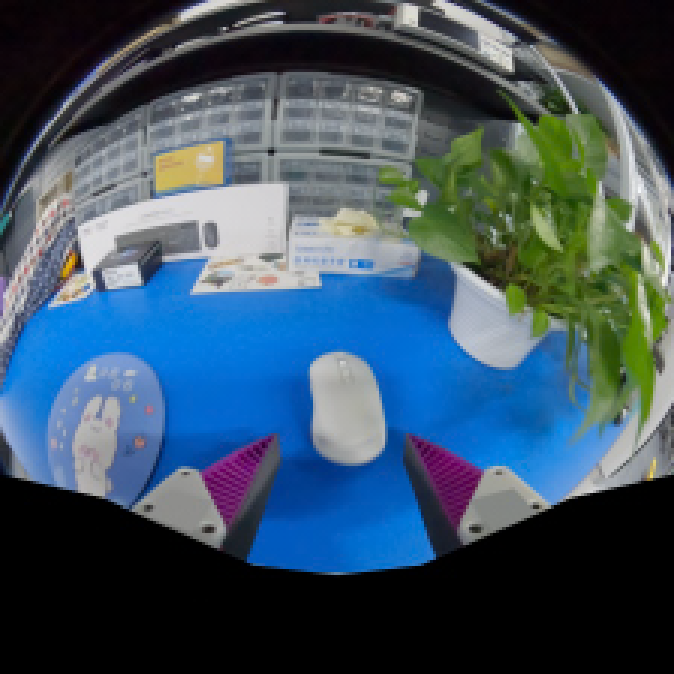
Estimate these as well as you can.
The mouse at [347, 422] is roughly 5.5 cm across.
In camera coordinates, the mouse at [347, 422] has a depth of 19.9 cm.
